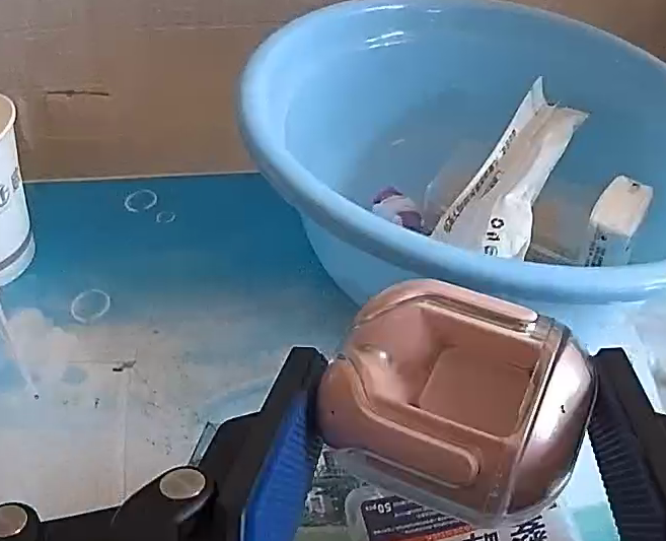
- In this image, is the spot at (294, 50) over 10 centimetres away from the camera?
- Yes
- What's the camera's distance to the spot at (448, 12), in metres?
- 0.361 metres
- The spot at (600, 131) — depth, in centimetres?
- 35.0 centimetres
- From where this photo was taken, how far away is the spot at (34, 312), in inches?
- 11.7 inches
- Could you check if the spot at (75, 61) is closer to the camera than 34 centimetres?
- No
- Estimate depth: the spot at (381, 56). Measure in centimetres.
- 35.8 centimetres
